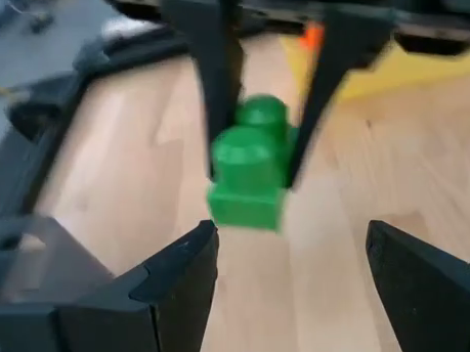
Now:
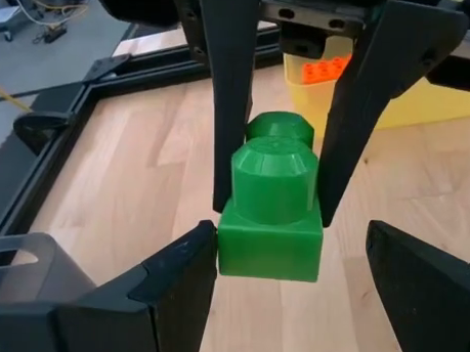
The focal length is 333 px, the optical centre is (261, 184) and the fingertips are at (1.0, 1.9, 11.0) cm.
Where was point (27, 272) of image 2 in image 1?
[34, 257]
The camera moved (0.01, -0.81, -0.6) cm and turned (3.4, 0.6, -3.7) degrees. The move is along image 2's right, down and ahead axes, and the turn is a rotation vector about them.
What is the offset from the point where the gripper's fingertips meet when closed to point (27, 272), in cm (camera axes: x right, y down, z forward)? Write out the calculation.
Same point in image 1: (34, 257)
Lens distortion: small
Without the rotation = (34, 257) rotated by (-3.4, -0.6, 3.7) degrees = (21, 263)
Parallax in y = 263 − 272 = -9 px, too small to triangulate
Depth by eye ≈ 23.8 cm
Right of the camera ≈ -17.0 cm
Down from the camera ≈ 6.4 cm
Offset = (right, down, depth) − fingertips = (-17.0, 6.4, 23.8) − (1.0, 1.9, 11.0) = (-18.0, 4.5, 12.8) cm
Between the fingers? no
